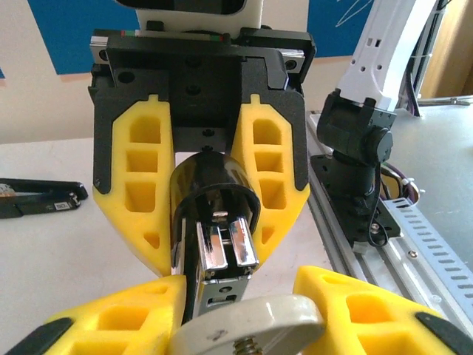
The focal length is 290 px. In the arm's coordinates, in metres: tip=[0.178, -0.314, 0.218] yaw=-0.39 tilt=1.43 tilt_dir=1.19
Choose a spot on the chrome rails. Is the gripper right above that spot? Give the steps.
Chrome rails: at (222, 247)
Going straight down, the gripper lands at: (241, 285)
Offset right in the picture ≈ -0.004 m
Offset up in the picture ≈ -0.004 m
Picture right, in the arm's axes = (cos(yaw), sin(yaw)) = (cos(-0.39), sin(-0.39)) = (0.925, -0.380)
Picture up, in the arm's axes = (-sin(yaw), cos(yaw)) = (0.380, 0.925)
Move = offset right × picture right + offset up × picture up = -0.004 × (0.925, -0.380) + (-0.004) × (0.380, 0.925) = (-0.005, -0.002) m
Target = tip + move = (0.178, -0.314) + (-0.005, -0.002) = (0.173, -0.316) m
Length of the move = √((-0.005)² + (-0.002)²) = 0.005 m
Lined up (within 0.02 m)? 0.005 < 0.02, so yes
